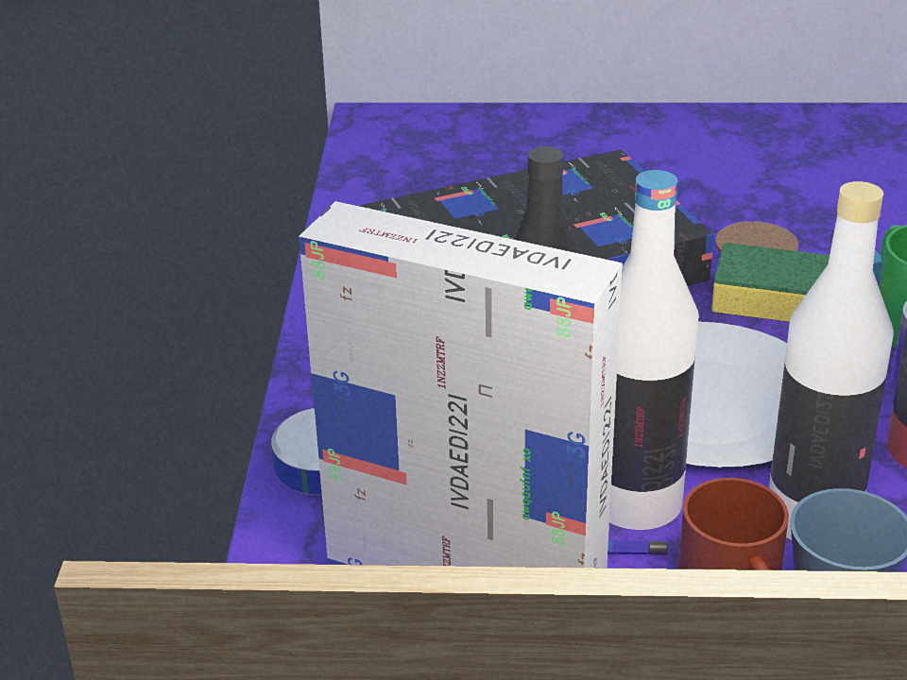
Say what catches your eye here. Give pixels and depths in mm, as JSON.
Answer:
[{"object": "box", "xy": [459, 394], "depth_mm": 1053}, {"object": "bottle", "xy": [652, 366], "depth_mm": 1151}]

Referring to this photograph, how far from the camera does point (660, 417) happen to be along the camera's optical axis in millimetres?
1180

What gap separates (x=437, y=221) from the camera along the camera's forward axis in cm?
155.0

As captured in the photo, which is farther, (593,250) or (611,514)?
(593,250)

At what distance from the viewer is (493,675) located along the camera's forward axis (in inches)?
32.69

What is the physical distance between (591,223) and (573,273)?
0.56m

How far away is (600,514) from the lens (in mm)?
1099

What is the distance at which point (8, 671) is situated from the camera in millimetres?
2037

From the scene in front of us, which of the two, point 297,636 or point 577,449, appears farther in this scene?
point 577,449

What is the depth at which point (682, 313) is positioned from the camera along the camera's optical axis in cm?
114.2

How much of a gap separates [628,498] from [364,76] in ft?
2.75

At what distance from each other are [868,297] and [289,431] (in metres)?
0.49

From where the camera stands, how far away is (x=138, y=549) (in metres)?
2.23

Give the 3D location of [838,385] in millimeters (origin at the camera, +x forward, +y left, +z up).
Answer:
(1134, -285, -34)

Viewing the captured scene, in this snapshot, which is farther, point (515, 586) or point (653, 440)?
point (653, 440)

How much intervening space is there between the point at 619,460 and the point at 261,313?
63.40 inches

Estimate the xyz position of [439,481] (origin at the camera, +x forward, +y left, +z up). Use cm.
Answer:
(110.6, 1.0, -10.2)

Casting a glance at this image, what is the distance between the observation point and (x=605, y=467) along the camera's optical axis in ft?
3.55
